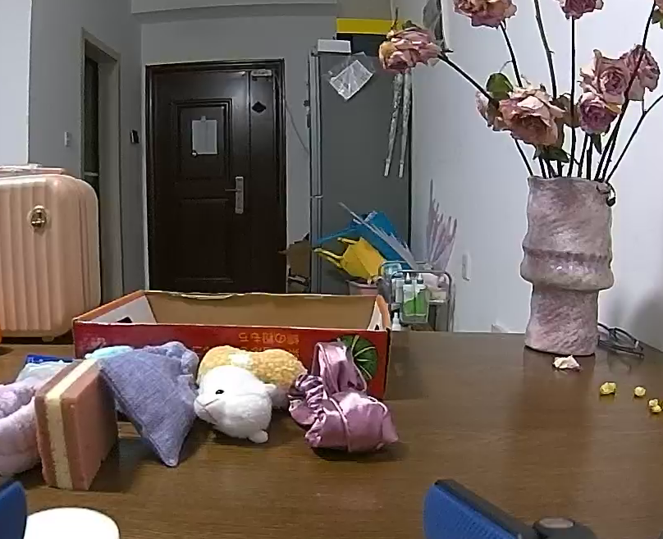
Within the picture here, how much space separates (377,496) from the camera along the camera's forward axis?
39.6 centimetres

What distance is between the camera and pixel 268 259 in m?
5.234

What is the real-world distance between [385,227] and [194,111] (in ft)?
8.952

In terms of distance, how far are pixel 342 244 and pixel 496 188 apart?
1454 mm

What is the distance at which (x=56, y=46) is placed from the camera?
3119 mm

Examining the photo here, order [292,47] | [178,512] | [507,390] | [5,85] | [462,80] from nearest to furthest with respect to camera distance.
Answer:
[178,512] < [507,390] < [462,80] < [5,85] < [292,47]

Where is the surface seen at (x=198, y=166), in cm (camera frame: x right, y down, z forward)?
(-112.0, -89.9, 511.4)

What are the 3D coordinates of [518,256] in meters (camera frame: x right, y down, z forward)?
(0.525, -0.045, 1.654)

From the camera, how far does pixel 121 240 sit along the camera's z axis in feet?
14.725

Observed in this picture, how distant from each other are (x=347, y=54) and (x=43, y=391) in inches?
127.26

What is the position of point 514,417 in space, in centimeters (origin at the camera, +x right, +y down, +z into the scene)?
(18.0, 13.6, 55.8)

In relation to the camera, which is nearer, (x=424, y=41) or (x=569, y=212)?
(x=424, y=41)

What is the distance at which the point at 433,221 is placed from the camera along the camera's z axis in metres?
2.804

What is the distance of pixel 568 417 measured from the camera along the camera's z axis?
560mm

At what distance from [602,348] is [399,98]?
2727 millimetres

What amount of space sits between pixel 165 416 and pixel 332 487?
138mm

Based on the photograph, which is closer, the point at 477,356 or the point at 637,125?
the point at 477,356

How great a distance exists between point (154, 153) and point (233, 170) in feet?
2.315

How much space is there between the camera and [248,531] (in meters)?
0.343

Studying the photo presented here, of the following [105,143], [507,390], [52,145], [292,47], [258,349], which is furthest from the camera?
[292,47]

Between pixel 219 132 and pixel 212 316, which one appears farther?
pixel 219 132

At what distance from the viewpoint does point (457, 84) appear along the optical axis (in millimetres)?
2292

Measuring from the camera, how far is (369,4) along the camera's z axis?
3926 mm
